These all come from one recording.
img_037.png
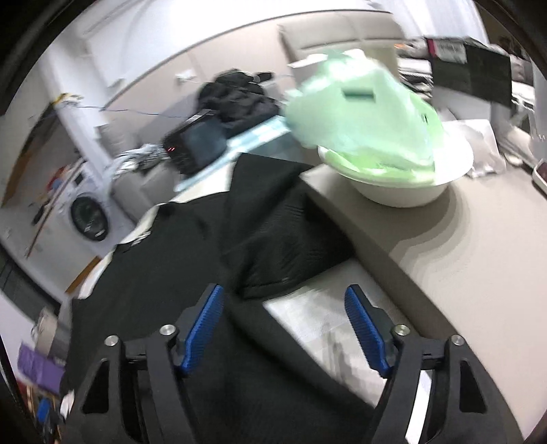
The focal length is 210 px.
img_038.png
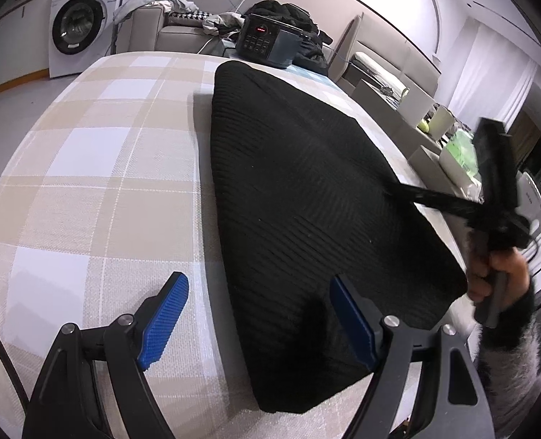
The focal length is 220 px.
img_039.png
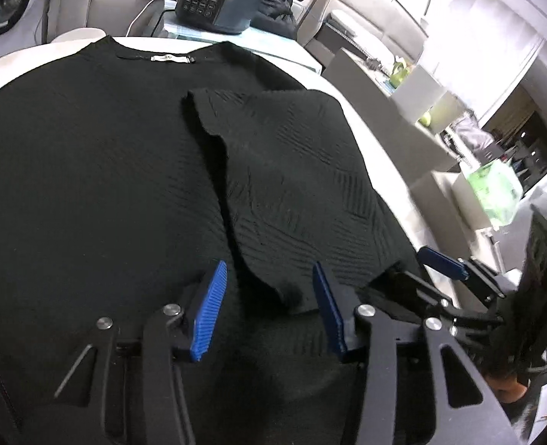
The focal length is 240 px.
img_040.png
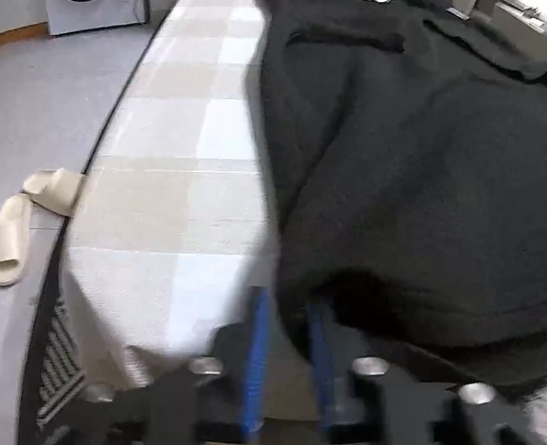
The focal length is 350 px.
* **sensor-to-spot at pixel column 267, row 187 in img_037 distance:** 28 centimetres
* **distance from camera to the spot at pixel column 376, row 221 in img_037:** 15 centimetres
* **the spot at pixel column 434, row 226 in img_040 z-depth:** 17 centimetres
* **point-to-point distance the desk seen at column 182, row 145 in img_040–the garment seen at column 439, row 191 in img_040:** 17 centimetres
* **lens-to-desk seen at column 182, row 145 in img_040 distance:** 24 centimetres
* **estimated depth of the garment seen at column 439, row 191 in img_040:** 20 centimetres
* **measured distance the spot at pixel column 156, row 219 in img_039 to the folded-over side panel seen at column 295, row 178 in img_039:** 10 centimetres
